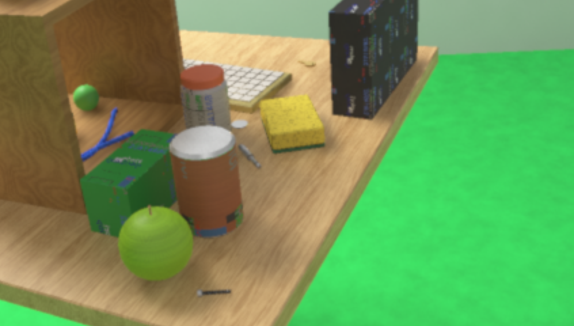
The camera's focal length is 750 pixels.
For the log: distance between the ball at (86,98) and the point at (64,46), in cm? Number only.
10.6
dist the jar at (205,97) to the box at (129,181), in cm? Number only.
21.7
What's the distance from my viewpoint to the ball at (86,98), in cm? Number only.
111.4
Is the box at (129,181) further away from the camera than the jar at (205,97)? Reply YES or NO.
NO.
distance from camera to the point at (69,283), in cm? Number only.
79.7
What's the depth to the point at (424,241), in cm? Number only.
214.2
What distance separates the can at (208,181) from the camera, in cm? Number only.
81.5
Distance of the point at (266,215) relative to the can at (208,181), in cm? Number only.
10.6
